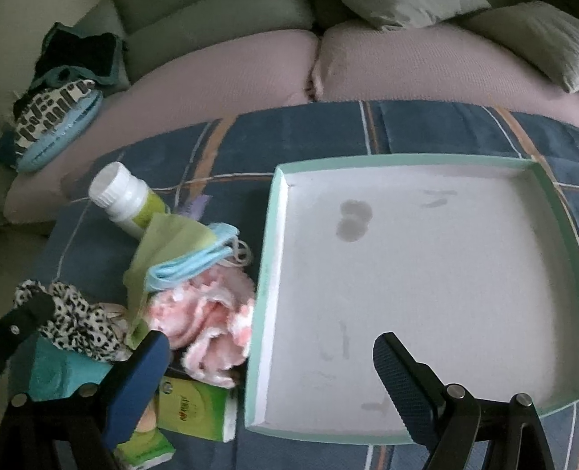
Looking at the surface at x=437, y=336 and the surface at x=325, y=81, the camera sits closer to the surface at x=437, y=336.
From the viewpoint of this photo, the light blue mask @ x=193, y=265 is 18.6 cm away.
Ranking the surface at x=48, y=183 and the surface at x=177, y=206 by depth, the farther comes out as the surface at x=48, y=183.
From the viewpoint of this photo, the surface at x=315, y=417 is 16.3 cm away.
The direct distance between the surface at x=325, y=81 and the light blue mask @ x=193, y=265 works out to 41.5 cm.
Comparing how far the surface at x=229, y=284 and the surface at x=121, y=393 are from the camera, the farther is the surface at x=229, y=284.
The 3D distance between the surface at x=177, y=206 and the surface at x=229, y=284 comes to 14.9 cm.
